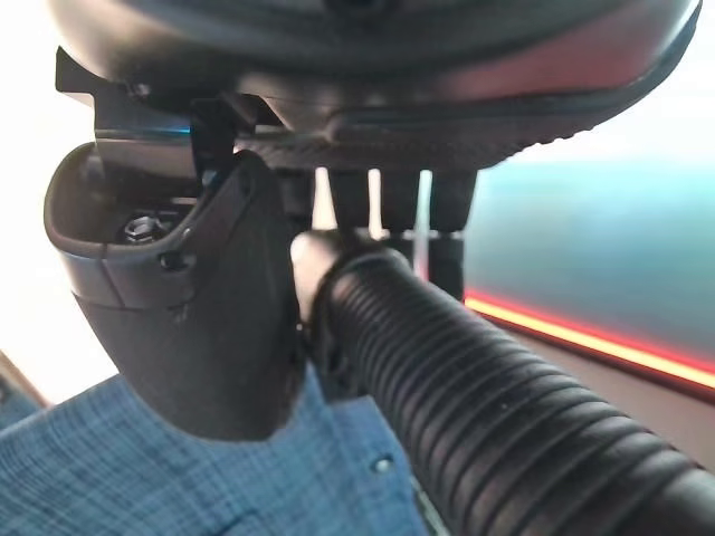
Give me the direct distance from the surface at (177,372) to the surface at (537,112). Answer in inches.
3.2
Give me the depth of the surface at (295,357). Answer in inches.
3.5
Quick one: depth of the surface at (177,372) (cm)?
6.6
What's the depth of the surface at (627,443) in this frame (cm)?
4.3
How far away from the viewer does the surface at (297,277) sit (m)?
0.094
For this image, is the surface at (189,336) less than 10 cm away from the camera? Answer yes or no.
yes
